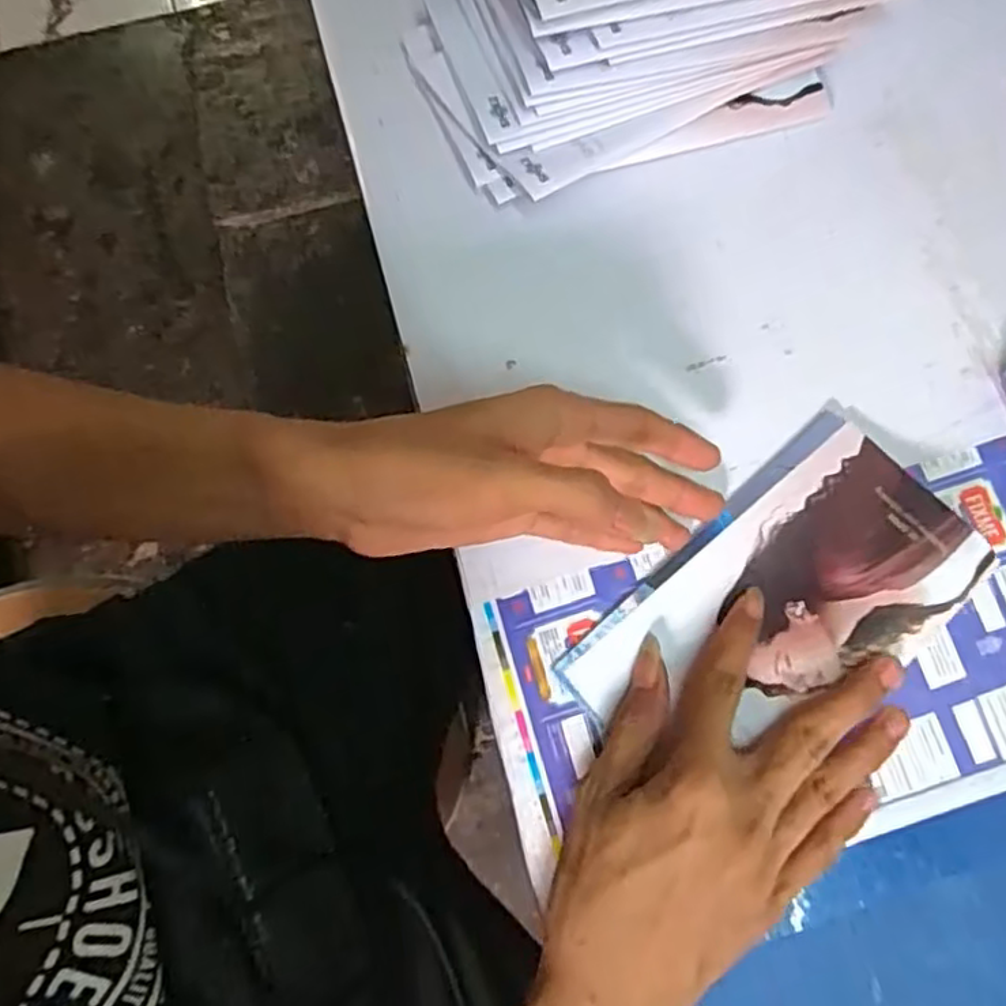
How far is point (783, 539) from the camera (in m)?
0.33
